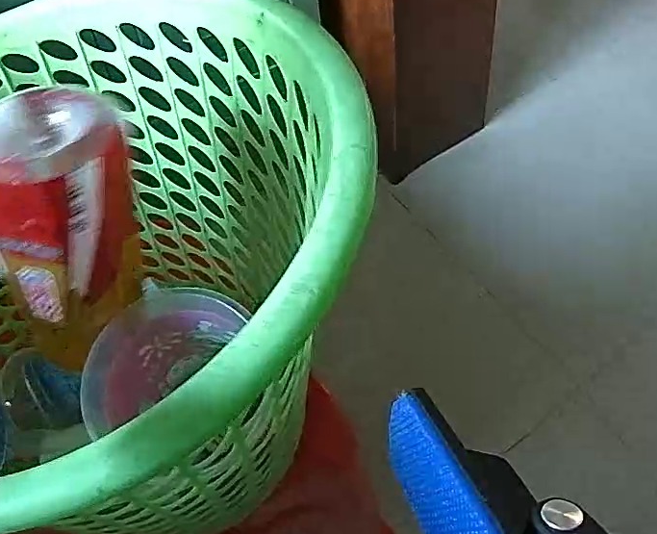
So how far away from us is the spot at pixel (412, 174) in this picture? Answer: 122.7 cm
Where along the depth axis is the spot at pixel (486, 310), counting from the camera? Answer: 103.7 cm
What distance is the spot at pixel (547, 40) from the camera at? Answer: 152.3 cm
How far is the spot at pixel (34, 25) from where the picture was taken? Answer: 26.7 cm
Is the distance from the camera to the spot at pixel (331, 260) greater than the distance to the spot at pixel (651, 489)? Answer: No
